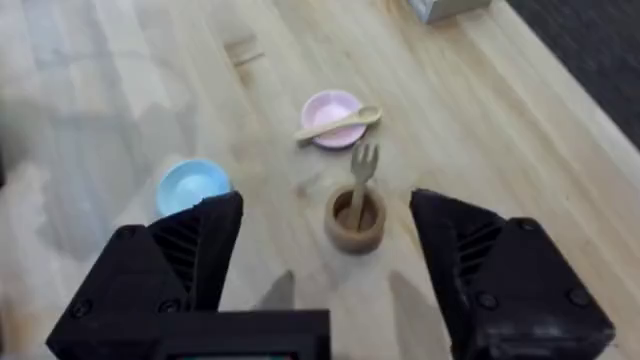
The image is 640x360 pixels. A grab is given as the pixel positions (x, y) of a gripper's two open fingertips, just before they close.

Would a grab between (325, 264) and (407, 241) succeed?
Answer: No

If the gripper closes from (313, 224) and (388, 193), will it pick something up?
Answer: Yes

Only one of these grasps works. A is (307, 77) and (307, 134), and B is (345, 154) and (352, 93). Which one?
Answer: B

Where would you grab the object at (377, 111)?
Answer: [[334, 90], [350, 152]]

